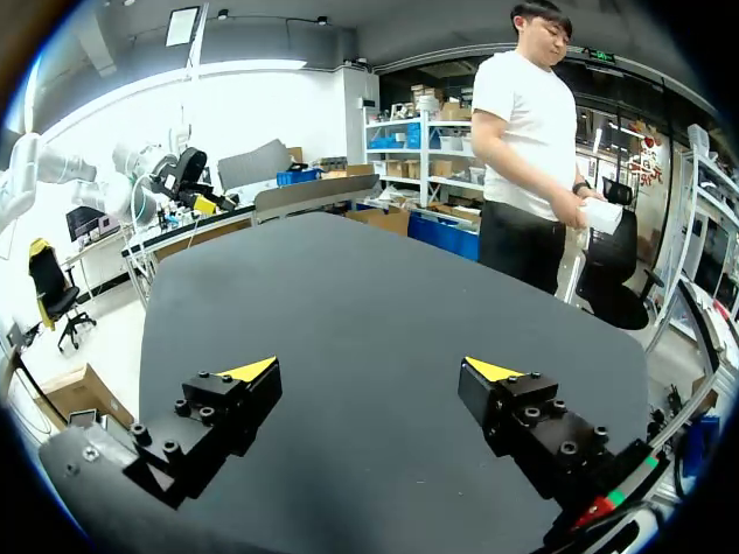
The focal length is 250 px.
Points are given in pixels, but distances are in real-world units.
How far is point (203,229) located from point (419,104)? Round it.
Answer:
About 273 centimetres
What's the depth to point (419,104)? Round it.
Answer:
About 244 centimetres
Is point (507,92) or point (297,82) the nearer one?
Answer:
Point (507,92)
